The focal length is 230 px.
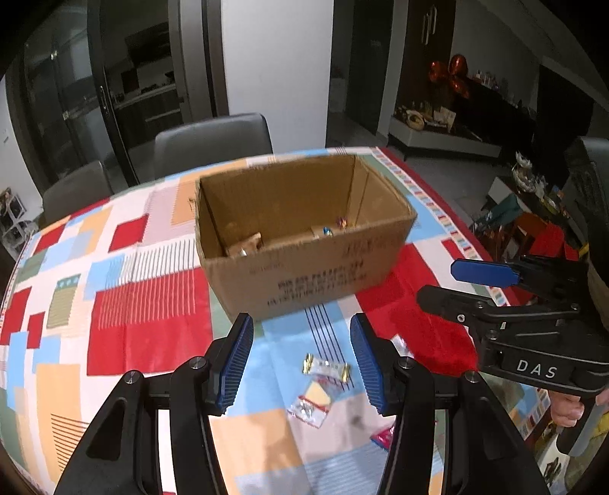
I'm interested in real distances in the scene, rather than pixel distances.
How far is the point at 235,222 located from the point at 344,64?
140.21 inches

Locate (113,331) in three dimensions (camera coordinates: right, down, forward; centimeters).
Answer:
(-31.6, 12.2, 28.4)

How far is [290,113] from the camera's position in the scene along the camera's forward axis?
47.66 inches

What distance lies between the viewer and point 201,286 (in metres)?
0.348

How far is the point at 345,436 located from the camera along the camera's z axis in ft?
0.721

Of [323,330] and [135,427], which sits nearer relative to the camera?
[135,427]

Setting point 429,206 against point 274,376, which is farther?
point 429,206

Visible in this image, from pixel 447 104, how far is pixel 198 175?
2.807 meters

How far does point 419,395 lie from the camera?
0.200ft

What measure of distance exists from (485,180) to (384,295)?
3.004 metres

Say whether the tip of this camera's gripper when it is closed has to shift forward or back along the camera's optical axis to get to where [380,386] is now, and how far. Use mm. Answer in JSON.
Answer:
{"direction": "back", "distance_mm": 59}

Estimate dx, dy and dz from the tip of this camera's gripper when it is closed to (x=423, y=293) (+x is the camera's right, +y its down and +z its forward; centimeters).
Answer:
(7.8, -1.2, 0.4)

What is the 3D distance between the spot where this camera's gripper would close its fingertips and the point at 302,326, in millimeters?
192

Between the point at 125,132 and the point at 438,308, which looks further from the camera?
the point at 125,132

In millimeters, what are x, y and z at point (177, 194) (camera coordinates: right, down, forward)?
(-309, -161, 509)

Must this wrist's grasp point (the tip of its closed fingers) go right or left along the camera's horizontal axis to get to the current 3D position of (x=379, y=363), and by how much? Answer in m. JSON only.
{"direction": "right", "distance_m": 0.030}

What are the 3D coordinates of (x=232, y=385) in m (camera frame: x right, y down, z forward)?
(-0.027, 0.050, 0.081)

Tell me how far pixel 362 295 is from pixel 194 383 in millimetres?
309

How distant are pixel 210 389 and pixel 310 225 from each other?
0.355m

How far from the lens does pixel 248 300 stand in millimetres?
254

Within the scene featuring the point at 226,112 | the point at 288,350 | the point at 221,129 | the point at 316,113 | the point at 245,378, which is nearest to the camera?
the point at 245,378

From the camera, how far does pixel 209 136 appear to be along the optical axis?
1.953ft

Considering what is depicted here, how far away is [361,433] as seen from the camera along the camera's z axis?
0.724ft

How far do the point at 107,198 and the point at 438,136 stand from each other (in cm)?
273.9

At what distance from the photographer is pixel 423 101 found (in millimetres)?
1933

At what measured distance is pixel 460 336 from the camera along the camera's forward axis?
0.296m

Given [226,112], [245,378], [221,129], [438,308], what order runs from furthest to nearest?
[226,112], [221,129], [245,378], [438,308]
